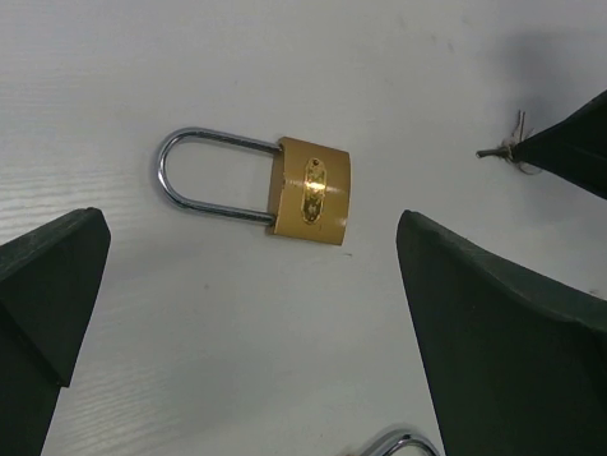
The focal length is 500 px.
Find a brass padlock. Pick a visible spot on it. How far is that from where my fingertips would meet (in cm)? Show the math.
Where the fingertips would meet: at (250, 217), depth ~ 15.0 cm
Brass padlock: at (309, 190), depth ~ 28.1 cm
Forward = object depth - fingertip depth = 28.1 - 15.0 = 13.1 cm
Right of the fingertips ~ 2.9 cm
Down from the fingertips ~ -0.1 cm
Straight-line distance = sqrt(forward**2 + right**2 + down**2) = sqrt(13.1**2 + 2.9**2 + (-0.1)**2) = 13.4 cm
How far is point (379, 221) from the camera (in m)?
0.32
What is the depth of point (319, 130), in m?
0.31
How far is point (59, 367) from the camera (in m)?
0.12
